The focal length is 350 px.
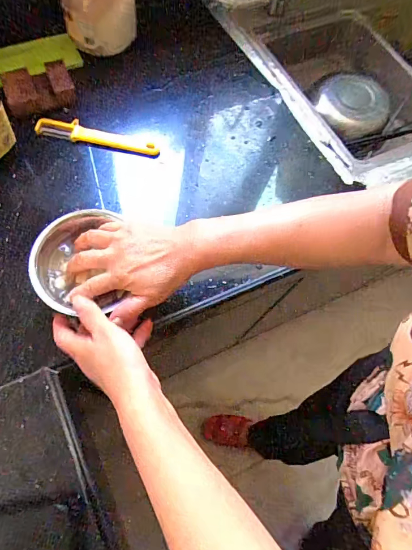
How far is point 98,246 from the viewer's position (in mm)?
373

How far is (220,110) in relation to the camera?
0.555 meters

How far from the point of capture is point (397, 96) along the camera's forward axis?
671mm

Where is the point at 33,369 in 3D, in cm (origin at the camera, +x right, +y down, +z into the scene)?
(-19.6, 10.7, 38.1)

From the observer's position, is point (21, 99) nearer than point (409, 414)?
No

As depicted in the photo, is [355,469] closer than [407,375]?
No

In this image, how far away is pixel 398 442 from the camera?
0.266 m

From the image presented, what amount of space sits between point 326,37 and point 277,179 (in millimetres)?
474

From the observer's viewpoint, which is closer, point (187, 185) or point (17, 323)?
point (17, 323)

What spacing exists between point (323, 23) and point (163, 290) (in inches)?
27.68

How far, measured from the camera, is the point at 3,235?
44.7 cm

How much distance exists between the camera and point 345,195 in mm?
365

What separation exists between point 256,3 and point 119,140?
0.419 meters

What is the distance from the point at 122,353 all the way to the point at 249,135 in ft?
1.287

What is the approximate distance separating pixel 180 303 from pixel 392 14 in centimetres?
89.4

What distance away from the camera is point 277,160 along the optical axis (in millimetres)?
532

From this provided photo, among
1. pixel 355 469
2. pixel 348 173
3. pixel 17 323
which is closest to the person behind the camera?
pixel 355 469

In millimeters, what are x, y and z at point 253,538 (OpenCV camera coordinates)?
(31, 181, 247)

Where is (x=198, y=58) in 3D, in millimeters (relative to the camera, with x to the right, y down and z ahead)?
(-16, -380, 625)

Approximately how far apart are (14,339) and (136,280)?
178mm

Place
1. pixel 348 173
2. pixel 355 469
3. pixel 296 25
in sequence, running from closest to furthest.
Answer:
pixel 355 469
pixel 348 173
pixel 296 25

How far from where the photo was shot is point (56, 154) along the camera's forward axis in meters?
0.503

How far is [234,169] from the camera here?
0.523 metres
